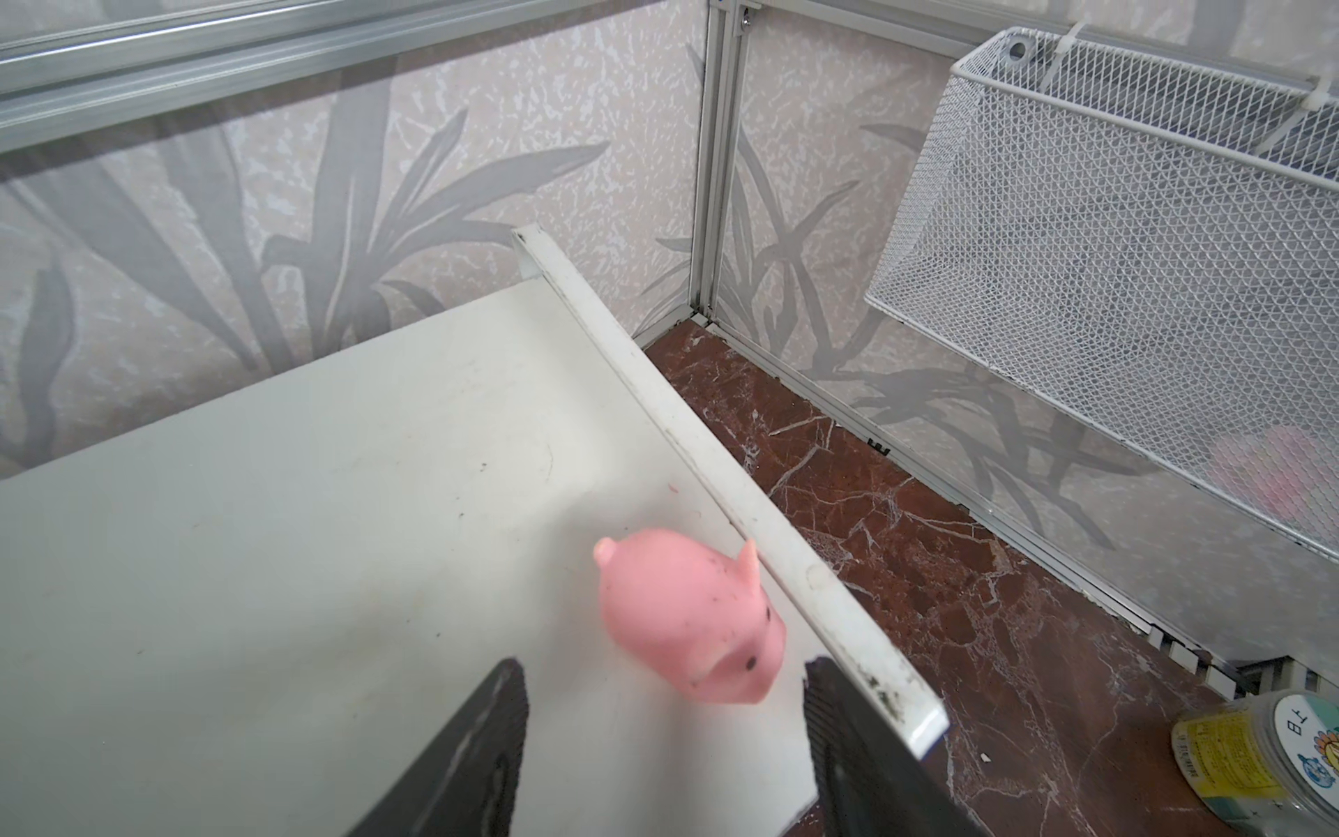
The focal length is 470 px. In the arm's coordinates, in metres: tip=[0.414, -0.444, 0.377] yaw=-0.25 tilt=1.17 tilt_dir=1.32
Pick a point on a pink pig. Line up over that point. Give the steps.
Pink pig: at (681, 616)
Going straight down, the gripper lands at: (661, 715)
Offset right in the image ≈ 0.003 m
Offset up in the image ≈ 0.012 m
Image right, in the arm's axes = (cos(yaw), sin(yaw)) = (cos(-0.25), sin(-0.25)) = (0.969, -0.247)
Image up, in the arm's axes = (-sin(yaw), cos(yaw)) = (0.247, 0.969)
Move = offset right · image right + offset up · image up = 0.003 · (0.969, -0.247) + 0.012 · (0.247, 0.969) = (0.006, 0.011) m
Target = tip + move = (0.414, -0.444) + (0.006, 0.011) = (0.420, -0.433) m
Length of the move = √(0.006² + 0.011²) = 0.013 m
Lined up already (within 0.02 m)? 0.013 < 0.02, so yes
